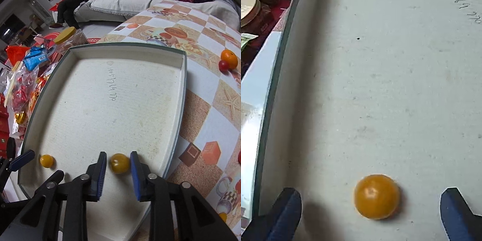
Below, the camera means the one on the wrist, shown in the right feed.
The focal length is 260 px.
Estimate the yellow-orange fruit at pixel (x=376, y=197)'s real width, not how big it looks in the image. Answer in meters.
0.023m
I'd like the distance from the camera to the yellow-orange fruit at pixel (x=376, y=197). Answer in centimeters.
11.3cm
